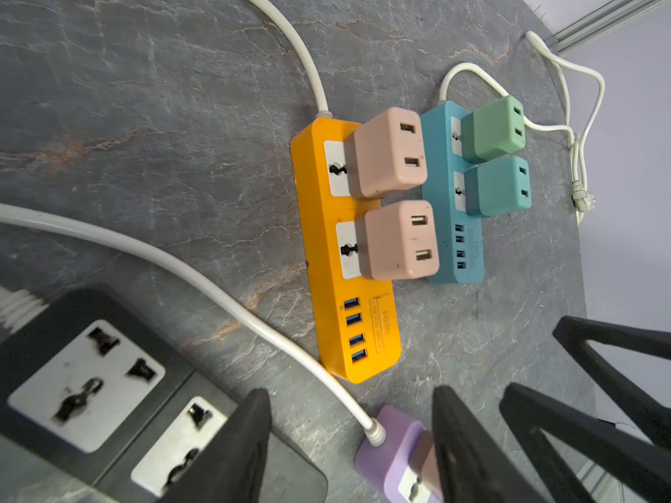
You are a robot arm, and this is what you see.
Question: Will the fingertips stop short of the orange power strip if the gripper is pushed forward 4.3 cm? Yes or no?
Answer: Yes

Question: Which way along the image's horizontal axis does the orange power strip need to go to meet the teal plug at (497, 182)? Reply with left or right.
Answer: Right

Question: which way does the teal plug move in the image to get to the orange power strip, up or down?
Answer: Down

